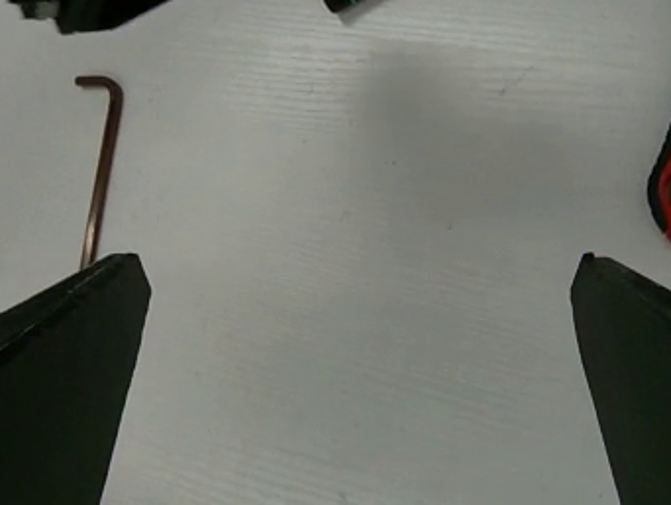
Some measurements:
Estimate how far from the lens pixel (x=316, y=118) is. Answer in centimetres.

39.8cm

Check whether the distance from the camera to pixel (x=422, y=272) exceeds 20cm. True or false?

True

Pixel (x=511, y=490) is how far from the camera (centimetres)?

34.0cm

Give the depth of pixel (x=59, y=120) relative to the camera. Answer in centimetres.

46.8cm

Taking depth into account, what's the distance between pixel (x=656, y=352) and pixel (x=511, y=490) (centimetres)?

25.1cm

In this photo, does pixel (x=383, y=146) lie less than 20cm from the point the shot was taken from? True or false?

False

